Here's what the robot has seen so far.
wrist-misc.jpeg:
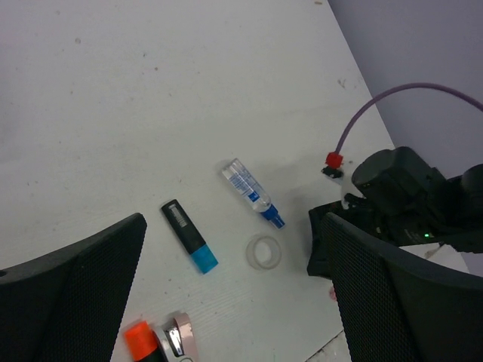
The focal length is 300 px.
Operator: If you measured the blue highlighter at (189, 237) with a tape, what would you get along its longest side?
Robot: 0.105 meters
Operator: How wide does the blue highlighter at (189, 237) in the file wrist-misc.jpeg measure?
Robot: 0.027 meters
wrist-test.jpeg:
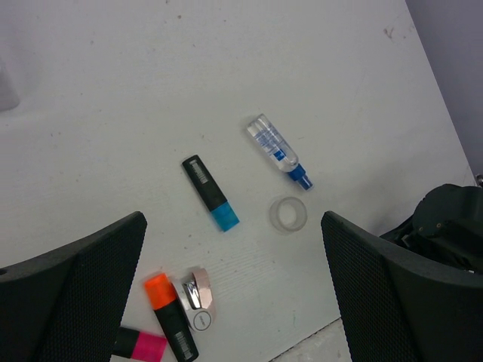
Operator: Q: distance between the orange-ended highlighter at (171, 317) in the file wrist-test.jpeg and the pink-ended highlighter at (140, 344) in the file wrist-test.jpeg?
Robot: 0.040 meters
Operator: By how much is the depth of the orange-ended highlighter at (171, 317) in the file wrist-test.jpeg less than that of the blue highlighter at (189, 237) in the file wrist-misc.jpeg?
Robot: 0.056 meters
